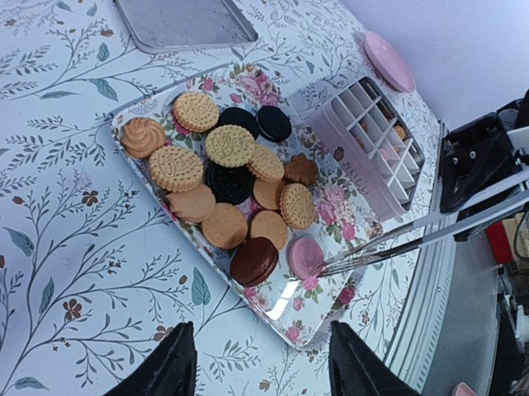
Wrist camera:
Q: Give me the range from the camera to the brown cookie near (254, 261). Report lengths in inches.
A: Roughly 8.6 inches.
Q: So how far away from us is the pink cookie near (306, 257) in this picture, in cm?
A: Roughly 28.6 centimeters.
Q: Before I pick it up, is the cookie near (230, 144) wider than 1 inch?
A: Yes.
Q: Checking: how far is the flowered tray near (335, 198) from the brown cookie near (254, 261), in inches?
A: Roughly 6.6 inches.
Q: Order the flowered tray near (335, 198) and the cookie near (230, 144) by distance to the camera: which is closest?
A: The cookie.
